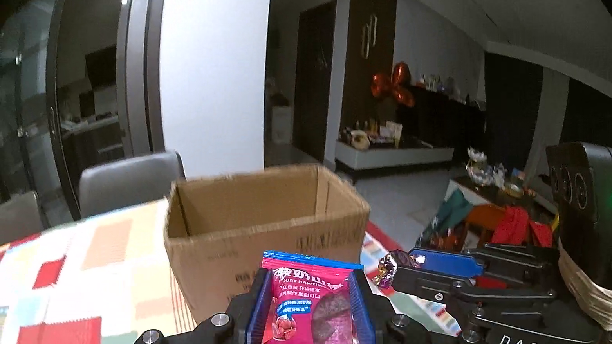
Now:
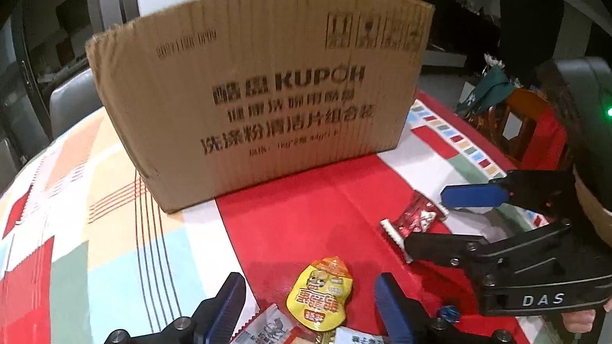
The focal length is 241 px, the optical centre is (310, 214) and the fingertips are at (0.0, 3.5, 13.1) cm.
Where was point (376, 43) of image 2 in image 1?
[327, 245]
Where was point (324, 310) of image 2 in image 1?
out of view
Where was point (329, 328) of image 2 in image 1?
out of view
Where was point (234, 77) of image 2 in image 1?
[247, 270]
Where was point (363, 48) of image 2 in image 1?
[319, 249]
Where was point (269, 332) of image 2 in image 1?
out of view
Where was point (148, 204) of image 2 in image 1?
[185, 316]
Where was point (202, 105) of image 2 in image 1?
[229, 281]
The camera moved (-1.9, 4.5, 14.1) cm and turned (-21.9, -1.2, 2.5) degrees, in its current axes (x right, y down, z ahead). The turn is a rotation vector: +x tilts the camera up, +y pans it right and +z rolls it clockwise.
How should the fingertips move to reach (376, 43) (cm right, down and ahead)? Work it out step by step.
Same point in image 1: (327, 245)
Lens distortion: too large to triangulate
Depth ≈ 12.9 cm
Right of the camera ≈ 4.5 cm
Down from the camera ≈ -11.6 cm
Offset = (right, down, depth) - fingertips = (4.5, -11.6, 12.9) - (0.0, 3.5, 13.1) = (4.5, -15.1, -0.2) cm
Between the fingers? no
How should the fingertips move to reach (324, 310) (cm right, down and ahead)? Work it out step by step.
Same point in image 1: out of view, so can't triangulate
Depth ≈ 12.5 cm
Right of the camera ≈ 0.8 cm
Down from the camera ≈ 5.3 cm
Offset = (right, down, depth) - fingertips = (0.8, 5.3, 12.5) - (0.0, 3.5, 13.1) = (0.8, 1.8, -0.6) cm
Between the fingers? maybe
